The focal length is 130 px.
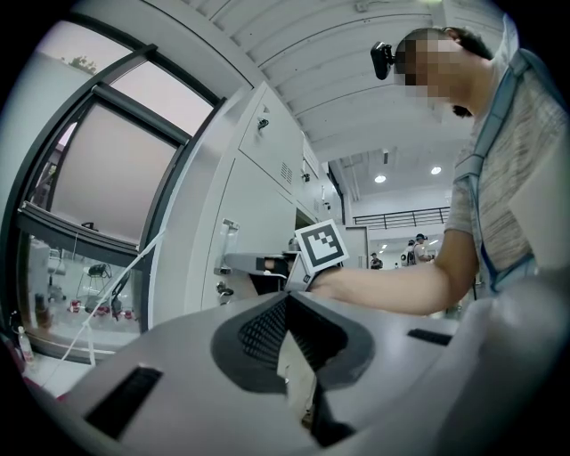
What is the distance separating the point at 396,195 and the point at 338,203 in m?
5.884

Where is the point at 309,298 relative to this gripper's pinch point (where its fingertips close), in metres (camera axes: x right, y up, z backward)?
(0.011, -0.002, 0.012)

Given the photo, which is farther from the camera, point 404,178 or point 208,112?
point 404,178

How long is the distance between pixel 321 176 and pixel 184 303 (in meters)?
0.914

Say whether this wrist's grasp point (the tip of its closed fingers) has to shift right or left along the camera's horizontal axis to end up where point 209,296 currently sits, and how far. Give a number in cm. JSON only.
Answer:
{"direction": "left", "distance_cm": 14.6}

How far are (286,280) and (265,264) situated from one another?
0.042 metres

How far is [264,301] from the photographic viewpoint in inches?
3.74

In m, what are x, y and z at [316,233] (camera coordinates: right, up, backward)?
(0.045, -0.008, -0.192)

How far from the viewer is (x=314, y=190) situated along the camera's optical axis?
28.02 inches

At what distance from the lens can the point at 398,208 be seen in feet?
16.017

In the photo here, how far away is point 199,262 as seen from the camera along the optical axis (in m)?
0.205

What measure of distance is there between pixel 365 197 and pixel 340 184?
166.3cm

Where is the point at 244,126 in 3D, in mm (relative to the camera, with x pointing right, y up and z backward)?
(-114, 282, -311)

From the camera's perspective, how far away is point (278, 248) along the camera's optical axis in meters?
0.394

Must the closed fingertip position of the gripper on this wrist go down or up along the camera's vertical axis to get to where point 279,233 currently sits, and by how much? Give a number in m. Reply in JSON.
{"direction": "up", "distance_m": 0.037}

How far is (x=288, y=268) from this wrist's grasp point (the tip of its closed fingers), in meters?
0.089

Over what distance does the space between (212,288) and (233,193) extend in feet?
0.649

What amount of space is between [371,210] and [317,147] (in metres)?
5.201

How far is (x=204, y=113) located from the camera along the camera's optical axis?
2.714 ft

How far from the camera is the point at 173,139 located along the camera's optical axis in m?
0.662

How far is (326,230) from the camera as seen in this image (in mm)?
194

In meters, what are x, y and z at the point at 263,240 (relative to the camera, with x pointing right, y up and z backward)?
(-0.059, -0.030, -0.346)

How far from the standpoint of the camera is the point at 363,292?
0.168 metres

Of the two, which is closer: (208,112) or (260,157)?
(260,157)

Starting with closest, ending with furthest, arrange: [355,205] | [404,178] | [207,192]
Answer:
[207,192]
[404,178]
[355,205]

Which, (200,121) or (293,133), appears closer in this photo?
(293,133)

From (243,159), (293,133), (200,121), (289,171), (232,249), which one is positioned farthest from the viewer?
(200,121)
